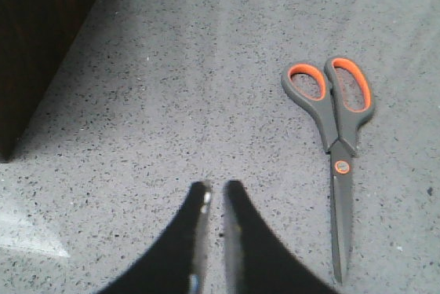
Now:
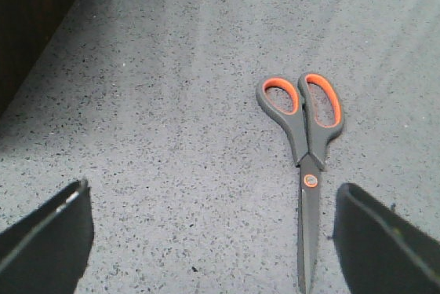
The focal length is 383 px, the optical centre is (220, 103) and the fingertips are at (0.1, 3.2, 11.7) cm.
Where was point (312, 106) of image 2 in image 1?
[340, 91]
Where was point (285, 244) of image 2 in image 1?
[319, 231]
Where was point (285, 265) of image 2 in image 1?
[320, 253]
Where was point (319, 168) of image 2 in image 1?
[350, 154]
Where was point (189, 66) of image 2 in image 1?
[212, 57]
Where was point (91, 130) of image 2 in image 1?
[119, 124]
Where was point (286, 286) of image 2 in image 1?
[321, 274]
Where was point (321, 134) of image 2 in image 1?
[352, 119]
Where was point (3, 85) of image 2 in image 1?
[33, 84]
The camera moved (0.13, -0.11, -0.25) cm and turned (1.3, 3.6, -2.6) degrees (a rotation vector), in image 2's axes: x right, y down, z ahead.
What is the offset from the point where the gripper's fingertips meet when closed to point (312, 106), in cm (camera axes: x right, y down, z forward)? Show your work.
Match in image 1: (340, 91)
Lens distortion: small
Without the rotation = (340, 91) rotated by (-1.3, -3.6, 2.6) degrees = (314, 105)
Parallax in x = 314 - 312 = 2 px, too small to triangulate
Depth: about 34.1 cm
Right of the camera = (x - centre x) * depth / focal length = (312 - 220) * 34.1 / 383 = 8.2 cm
Down from the camera = (y - centre y) * depth / focal length = (106 - 103) * 34.1 / 383 = 0.3 cm
From the fingertips = (right, down, depth) - fingertips = (8.2, 0.3, 34.1) - (0.1, 3.2, 11.7) = (8.1, -2.9, 22.4) cm
Would closing now pinch that exact spot? no
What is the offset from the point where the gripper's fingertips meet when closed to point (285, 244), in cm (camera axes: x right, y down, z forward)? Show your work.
Match in image 1: (319, 231)
Lens distortion: small
Without the rotation = (319, 231) rotated by (-1.3, -3.6, 2.6) degrees = (288, 243)
Parallax in x = 288 - 285 = 3 px, too small to triangulate
Depth: about 26.6 cm
Right of the camera = (x - centre x) * depth / focal length = (285 - 220) * 26.6 / 383 = 4.5 cm
Down from the camera = (y - centre y) * depth / focal length = (244 - 103) * 26.6 / 383 = 9.8 cm
From the fingertips = (right, down, depth) - fingertips = (4.5, 9.8, 26.6) - (0.1, 3.2, 11.7) = (4.4, 6.6, 14.9) cm
Would closing now pinch that exact spot? no
